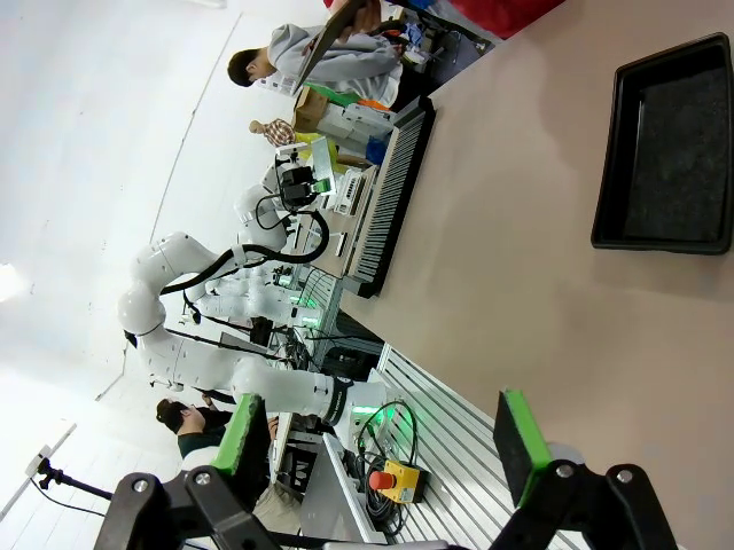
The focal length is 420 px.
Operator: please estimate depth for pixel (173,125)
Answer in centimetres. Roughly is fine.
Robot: 432
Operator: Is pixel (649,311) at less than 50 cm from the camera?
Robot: yes
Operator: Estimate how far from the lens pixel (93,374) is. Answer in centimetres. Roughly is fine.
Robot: 436
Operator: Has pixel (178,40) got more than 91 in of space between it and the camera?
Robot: yes
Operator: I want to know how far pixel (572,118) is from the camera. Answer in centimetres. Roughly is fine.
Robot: 42
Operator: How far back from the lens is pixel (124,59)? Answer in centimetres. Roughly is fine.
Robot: 394
